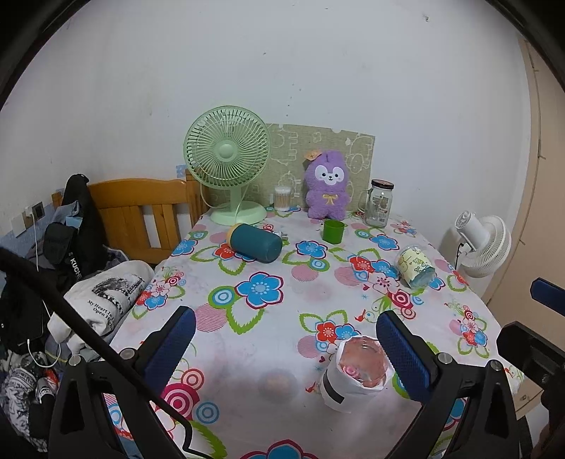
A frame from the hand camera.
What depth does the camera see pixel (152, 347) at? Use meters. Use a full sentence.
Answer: In this image, the depth of pixel (152, 347) is roughly 0.066 m.
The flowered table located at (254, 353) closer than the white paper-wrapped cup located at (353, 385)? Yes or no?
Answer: No
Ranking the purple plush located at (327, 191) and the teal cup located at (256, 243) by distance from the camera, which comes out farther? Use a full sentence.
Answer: Checking the purple plush located at (327, 191) against the teal cup located at (256, 243), the farther from the camera turns out to be the purple plush.
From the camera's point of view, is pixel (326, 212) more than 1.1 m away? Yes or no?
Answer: No
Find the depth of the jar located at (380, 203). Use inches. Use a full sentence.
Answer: The estimated depth of the jar located at (380, 203) from the camera is 23.9 in.
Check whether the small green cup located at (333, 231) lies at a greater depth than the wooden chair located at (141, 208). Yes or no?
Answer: No
